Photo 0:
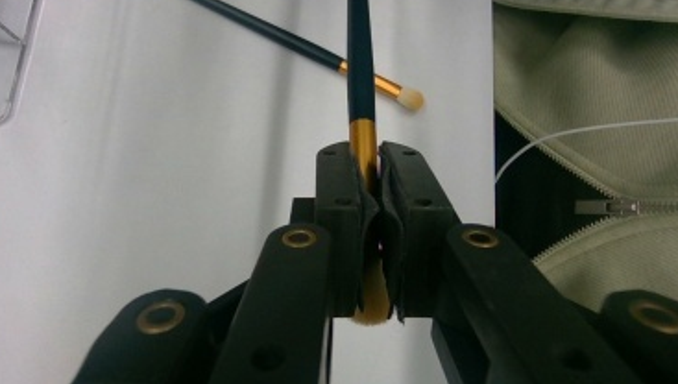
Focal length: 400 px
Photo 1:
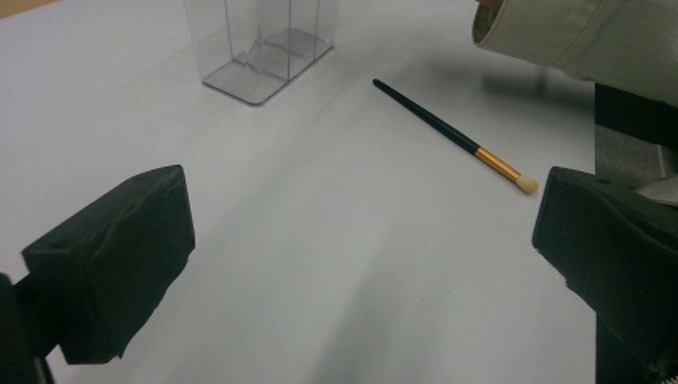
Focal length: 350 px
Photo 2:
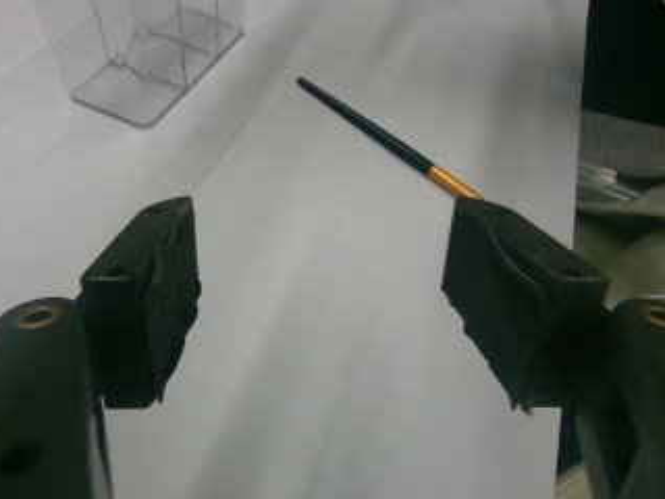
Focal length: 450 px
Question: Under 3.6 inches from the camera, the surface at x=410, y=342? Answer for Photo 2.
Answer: No

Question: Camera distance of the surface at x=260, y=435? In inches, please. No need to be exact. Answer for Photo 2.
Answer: 7 inches

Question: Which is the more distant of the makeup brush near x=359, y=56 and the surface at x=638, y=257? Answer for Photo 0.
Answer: The surface at x=638, y=257

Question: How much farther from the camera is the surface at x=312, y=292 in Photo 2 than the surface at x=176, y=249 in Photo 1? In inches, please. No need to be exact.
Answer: 5 inches

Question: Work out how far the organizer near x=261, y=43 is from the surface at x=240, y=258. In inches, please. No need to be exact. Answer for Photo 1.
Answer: 6 inches

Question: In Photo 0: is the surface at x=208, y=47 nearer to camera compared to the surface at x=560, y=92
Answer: Yes

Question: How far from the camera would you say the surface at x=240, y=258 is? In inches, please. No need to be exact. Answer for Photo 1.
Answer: 7 inches

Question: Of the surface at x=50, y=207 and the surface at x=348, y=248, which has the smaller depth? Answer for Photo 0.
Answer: The surface at x=348, y=248

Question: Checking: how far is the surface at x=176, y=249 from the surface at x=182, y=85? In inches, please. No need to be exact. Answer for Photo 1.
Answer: 9 inches

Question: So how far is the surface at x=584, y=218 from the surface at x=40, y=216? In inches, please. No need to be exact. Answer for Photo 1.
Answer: 10 inches

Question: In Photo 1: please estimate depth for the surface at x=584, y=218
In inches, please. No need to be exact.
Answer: 3 inches

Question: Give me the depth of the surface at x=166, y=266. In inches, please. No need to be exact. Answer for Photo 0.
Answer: 8 inches

